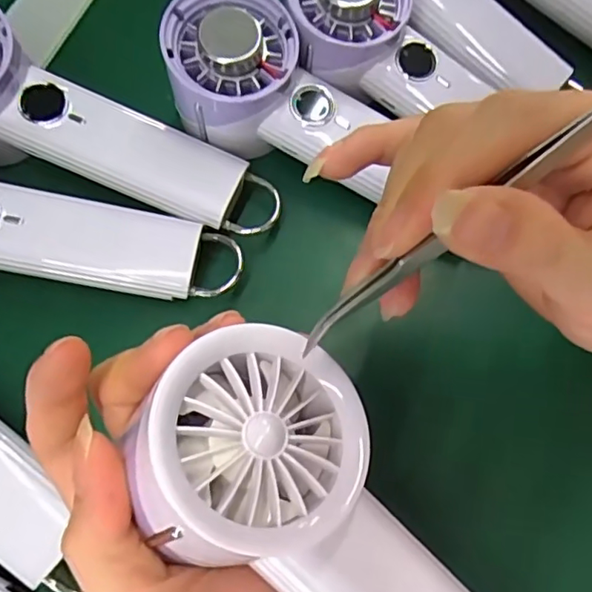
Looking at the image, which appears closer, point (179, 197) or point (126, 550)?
point (126, 550)

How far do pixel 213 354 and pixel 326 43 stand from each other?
188 mm

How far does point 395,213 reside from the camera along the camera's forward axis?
0.466 ft

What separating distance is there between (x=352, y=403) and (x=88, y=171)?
0.20 meters

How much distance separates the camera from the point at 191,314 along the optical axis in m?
0.31

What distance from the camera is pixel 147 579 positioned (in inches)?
6.23

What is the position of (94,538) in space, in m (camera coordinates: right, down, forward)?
(-0.052, 0.065, 0.154)

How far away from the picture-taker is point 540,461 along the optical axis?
0.934 ft

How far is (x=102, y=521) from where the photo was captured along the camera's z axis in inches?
6.10

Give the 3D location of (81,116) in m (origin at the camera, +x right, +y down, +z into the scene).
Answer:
(-0.102, -0.087, 0.297)

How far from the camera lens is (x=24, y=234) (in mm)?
282

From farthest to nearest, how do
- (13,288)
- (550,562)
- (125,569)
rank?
(13,288)
(550,562)
(125,569)

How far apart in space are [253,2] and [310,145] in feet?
0.23

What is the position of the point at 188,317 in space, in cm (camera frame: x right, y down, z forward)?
(-5.4, 1.3, 30.6)

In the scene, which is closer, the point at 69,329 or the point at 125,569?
the point at 125,569

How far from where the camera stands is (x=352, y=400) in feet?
0.55

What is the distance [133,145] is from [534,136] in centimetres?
21.3

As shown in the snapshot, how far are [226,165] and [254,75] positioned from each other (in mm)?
45

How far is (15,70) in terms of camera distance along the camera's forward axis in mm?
295

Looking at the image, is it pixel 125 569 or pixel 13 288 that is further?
pixel 13 288

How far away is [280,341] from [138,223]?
14.8cm

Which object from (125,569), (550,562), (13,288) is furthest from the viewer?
(13,288)

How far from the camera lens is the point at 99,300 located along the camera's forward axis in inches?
12.00
